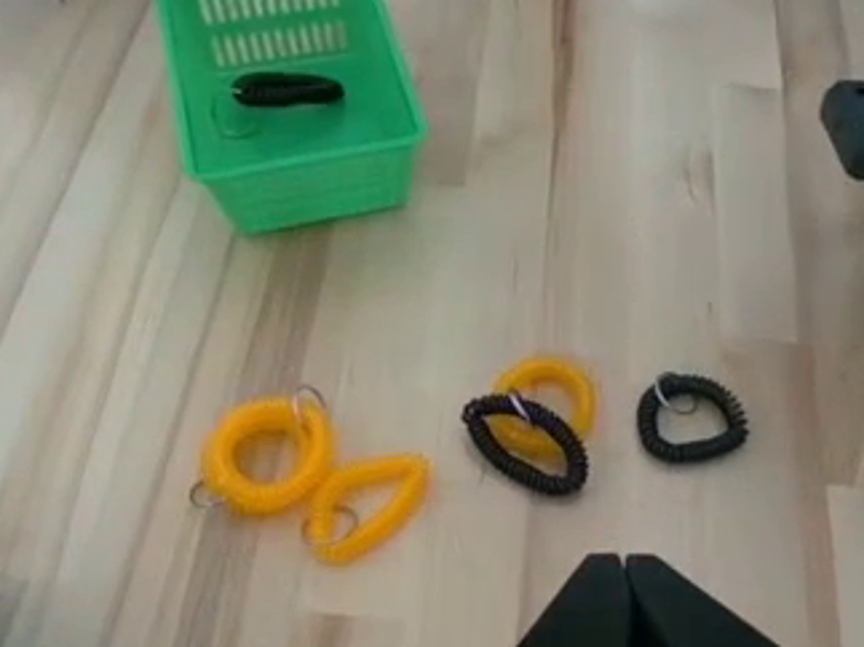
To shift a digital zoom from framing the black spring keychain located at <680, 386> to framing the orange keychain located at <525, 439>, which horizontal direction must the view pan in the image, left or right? left
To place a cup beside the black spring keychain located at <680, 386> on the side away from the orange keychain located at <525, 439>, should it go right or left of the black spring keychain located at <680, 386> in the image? right
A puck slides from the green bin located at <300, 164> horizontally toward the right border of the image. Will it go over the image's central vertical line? yes
